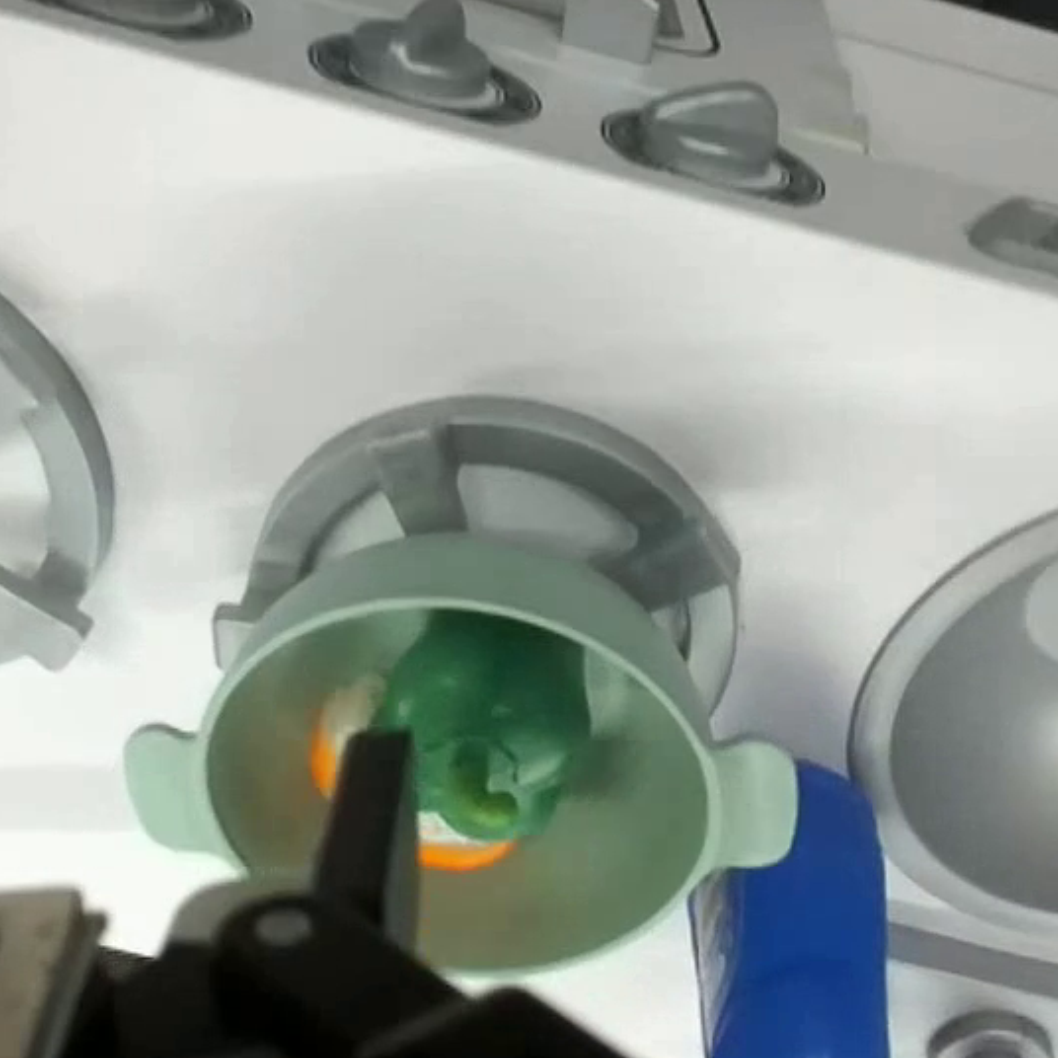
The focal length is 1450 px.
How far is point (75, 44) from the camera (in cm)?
31.5
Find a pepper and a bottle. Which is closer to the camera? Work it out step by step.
Pepper: pixel (496, 707), depth ≈ 29.9 cm
Bottle: pixel (792, 968), depth ≈ 36.5 cm
Compare the depths: 29.9 < 36.5
Closer: pepper
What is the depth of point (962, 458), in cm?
35.3
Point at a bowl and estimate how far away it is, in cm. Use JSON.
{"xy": [648, 806], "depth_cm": 36.2}
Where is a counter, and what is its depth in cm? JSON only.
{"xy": [143, 156], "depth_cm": 32.9}
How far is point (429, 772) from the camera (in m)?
0.298
